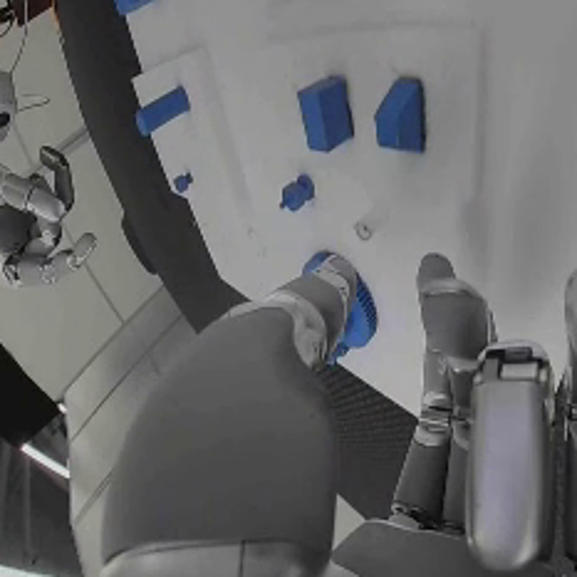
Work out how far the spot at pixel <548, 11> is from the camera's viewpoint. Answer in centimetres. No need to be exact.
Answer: 6 centimetres
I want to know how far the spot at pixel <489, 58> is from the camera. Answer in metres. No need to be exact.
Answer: 0.08 metres
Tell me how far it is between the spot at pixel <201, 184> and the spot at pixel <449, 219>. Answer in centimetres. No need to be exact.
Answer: 23 centimetres
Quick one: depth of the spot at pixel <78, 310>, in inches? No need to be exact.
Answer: 74 inches
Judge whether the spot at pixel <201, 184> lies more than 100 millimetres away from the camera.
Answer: Yes
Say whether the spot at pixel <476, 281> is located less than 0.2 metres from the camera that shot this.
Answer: Yes
